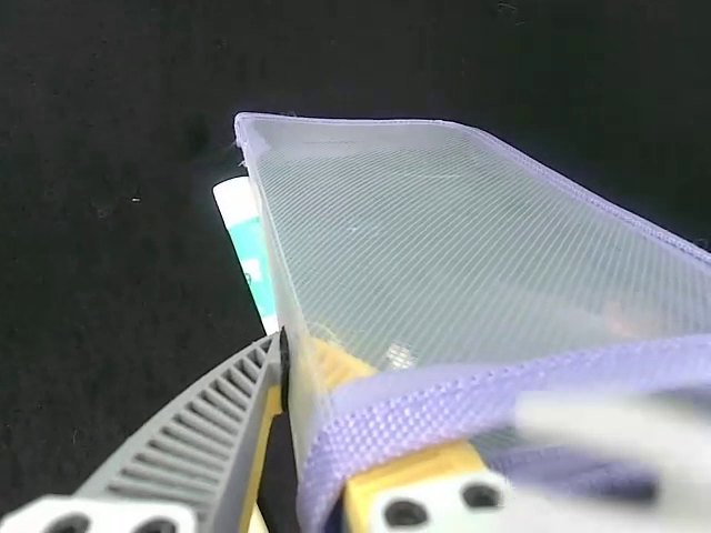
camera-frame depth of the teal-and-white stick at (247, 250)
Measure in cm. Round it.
Estimated at 26 centimetres.

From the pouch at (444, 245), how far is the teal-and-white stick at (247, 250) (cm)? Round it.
~10 centimetres

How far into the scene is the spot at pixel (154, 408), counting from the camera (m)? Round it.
I'd estimate 0.26 metres.

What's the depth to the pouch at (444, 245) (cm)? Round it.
That's 23 centimetres.

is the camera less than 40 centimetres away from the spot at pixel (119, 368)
yes

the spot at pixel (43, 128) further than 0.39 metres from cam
no

